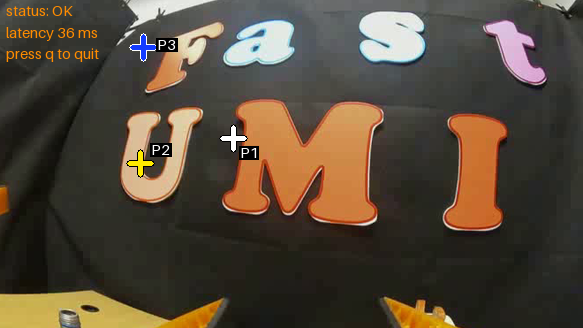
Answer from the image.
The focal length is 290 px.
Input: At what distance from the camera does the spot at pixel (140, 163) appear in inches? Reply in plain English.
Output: 35.1 inches, roughly.
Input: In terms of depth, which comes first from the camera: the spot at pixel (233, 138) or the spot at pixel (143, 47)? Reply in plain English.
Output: Going with the spot at pixel (233, 138).
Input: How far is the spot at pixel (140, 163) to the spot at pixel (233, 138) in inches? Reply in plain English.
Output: It comes to 14.8 inches.
